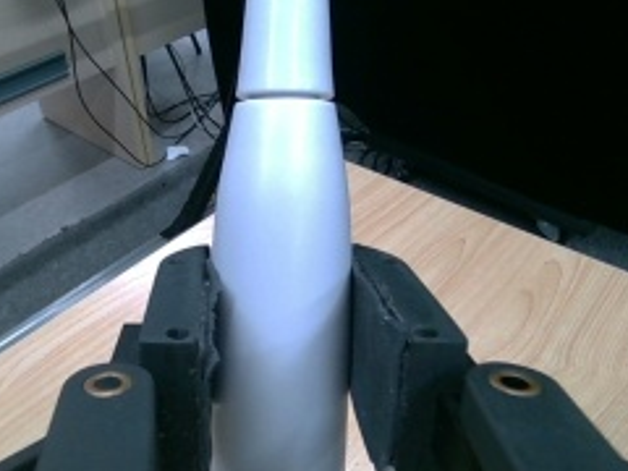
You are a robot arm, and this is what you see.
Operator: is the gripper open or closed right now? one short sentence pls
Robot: It's closed around a smooth white object.
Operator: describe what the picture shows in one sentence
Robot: Two dark gripper jaws hold a smooth, tapered white object with a seam near its top, above a light wood-grain table with cables on the floor behind.
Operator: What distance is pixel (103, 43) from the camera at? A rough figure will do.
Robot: 140 cm.
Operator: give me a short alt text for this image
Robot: Smooth white object between dark gripper jaws
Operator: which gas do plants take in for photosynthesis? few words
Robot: Carbon dioxide
